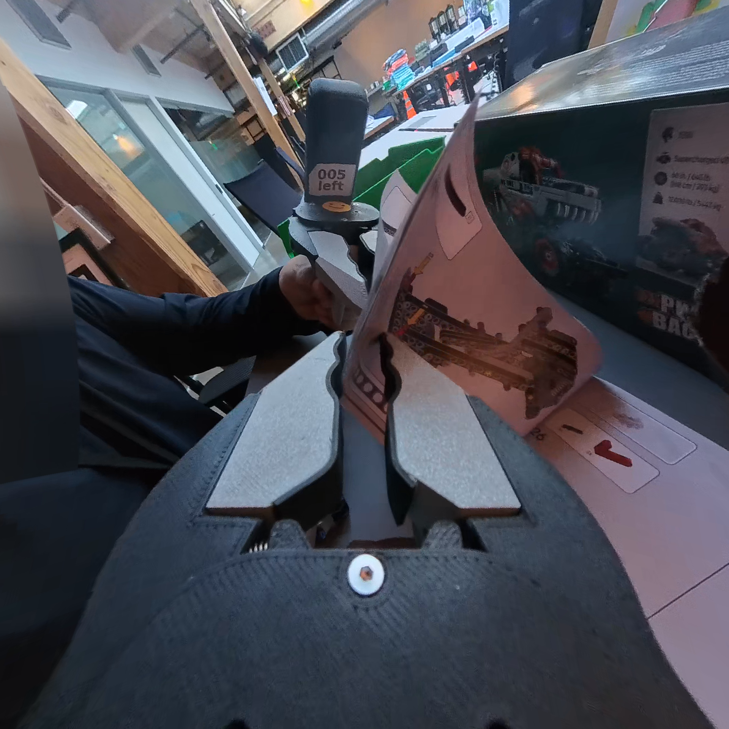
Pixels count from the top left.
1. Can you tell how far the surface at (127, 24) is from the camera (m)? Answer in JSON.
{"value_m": 3.679}
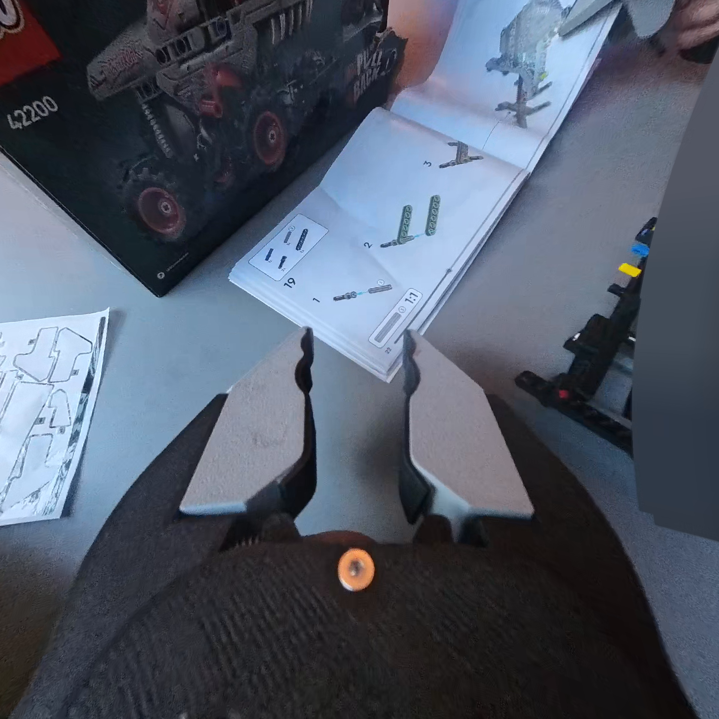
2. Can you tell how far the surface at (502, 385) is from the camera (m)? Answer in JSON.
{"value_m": 0.169}
